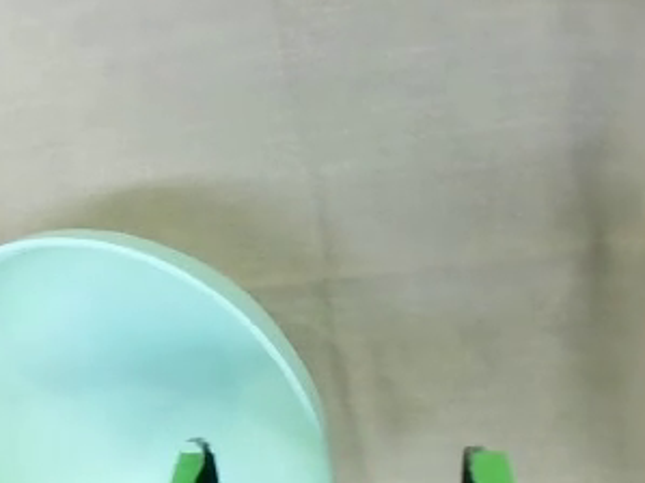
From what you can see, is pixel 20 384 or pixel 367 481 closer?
pixel 20 384

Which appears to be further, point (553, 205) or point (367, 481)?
point (367, 481)

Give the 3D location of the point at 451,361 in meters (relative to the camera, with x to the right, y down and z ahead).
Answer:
(0.035, 0.032, 0.208)

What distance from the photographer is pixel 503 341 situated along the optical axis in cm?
20.5

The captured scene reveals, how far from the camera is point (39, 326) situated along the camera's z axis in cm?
18.3

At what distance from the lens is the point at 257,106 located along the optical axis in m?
0.199

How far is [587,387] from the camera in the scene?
0.203 meters

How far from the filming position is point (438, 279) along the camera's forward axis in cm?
20.3

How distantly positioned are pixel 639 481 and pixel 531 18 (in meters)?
0.129

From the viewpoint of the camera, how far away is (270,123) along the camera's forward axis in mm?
199

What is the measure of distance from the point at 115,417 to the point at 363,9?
0.119 meters

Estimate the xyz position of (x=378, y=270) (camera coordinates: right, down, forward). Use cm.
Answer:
(1.5, 0.8, 20.5)

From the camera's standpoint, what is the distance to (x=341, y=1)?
7.41 inches

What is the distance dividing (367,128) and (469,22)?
3.7 centimetres

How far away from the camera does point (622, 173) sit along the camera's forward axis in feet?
0.612

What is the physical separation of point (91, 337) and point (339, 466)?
0.082 metres

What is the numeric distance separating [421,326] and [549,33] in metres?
0.083

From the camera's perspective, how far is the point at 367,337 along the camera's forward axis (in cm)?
21.0

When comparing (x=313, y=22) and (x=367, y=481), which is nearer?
(x=313, y=22)

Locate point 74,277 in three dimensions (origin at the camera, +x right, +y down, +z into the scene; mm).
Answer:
(-58, 8, 177)
